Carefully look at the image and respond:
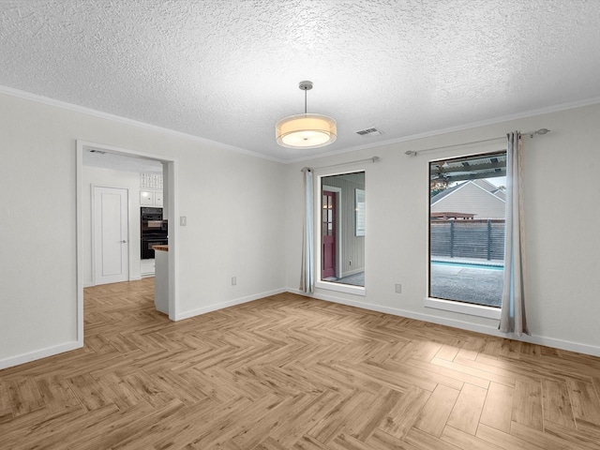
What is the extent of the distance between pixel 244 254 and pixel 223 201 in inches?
37.7

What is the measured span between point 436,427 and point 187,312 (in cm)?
332

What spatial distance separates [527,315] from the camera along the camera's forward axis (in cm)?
330

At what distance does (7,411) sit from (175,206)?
2.52 m

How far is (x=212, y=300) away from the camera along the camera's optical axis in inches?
178

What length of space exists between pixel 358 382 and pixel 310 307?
2.31 meters

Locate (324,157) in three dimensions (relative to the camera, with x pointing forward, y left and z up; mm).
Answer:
(5191, -427, 1169)

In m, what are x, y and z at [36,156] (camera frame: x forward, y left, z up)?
(2.91, 2.55, 0.66)

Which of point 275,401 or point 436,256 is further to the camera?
point 436,256

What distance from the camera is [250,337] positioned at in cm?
345

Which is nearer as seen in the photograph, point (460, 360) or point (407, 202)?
point (460, 360)

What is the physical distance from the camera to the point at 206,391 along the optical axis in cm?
233

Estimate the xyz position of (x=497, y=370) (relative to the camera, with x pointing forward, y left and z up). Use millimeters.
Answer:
(2662, -1741, -1286)

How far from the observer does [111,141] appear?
3438 mm

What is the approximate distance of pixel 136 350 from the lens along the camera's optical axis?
10.2 ft

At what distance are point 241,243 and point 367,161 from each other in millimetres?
2388

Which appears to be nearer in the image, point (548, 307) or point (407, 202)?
point (548, 307)

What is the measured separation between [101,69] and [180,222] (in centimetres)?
209

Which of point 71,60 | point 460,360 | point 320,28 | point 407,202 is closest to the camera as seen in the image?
point 320,28

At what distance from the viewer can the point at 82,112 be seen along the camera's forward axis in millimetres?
3197

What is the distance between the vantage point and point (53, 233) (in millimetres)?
3029

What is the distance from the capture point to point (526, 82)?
2.66 m

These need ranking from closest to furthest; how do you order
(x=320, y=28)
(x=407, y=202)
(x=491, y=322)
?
(x=320, y=28)
(x=491, y=322)
(x=407, y=202)
